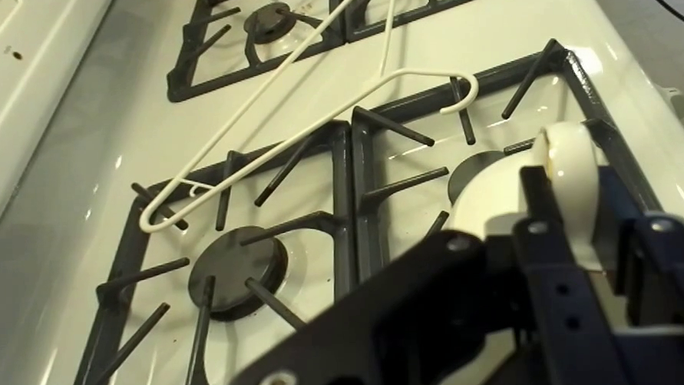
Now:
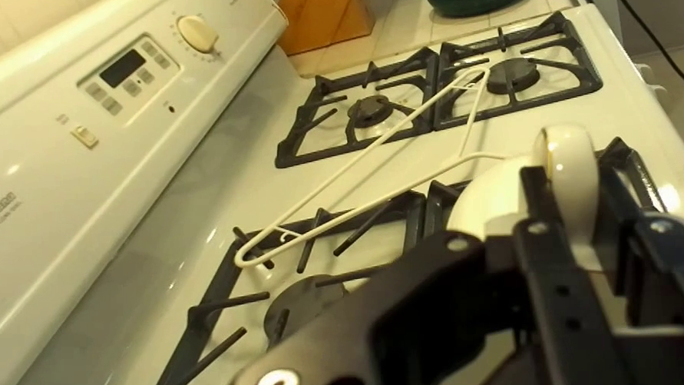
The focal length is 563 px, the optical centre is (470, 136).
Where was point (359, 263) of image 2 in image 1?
[286, 205]
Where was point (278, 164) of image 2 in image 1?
[171, 97]
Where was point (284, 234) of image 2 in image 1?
[193, 187]
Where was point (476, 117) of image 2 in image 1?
[393, 23]
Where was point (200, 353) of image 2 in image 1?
[121, 336]
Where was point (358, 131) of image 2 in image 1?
[260, 49]
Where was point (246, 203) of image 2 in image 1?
[141, 149]
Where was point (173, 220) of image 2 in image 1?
[57, 181]
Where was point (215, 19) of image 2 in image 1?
out of view
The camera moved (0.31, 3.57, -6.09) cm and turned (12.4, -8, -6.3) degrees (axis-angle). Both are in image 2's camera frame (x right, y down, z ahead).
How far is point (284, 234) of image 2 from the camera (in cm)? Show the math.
In image 1: (193, 187)
Lens distortion: small
Without the rotation = (193, 187) rotated by (-12.4, 8, 6.3) degrees = (266, 281)
Parallax in y = 281 - 234 = 47 px
Pixels from centre = 281 - 136 = 145 px
Depth = (focal length * move down - pixels from centre * move ahead) / parallax = (563 * 3.57 - 145 * (-6.09)) / 47 = (2009.91 - (-883.05)) / 47 = 2892.96 / 47 = 61.6 cm
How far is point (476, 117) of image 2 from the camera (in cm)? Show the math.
In image 1: (393, 23)
Lens distortion: small
Without the rotation = (393, 23) rotated by (-12.4, 8, 6.3) degrees = (479, 143)
Parallax in y = 143 - 117 = 26 px
Pixels from centre = 143 - 136 = 7 px
Depth = (focal length * move down - pixels from centre * move ahead) / parallax = (563 * 3.57 - 7 * (-6.09)) / 26 = (2009.91 - (-42.63)) / 26 = 2052.54 / 26 = 78.9 cm
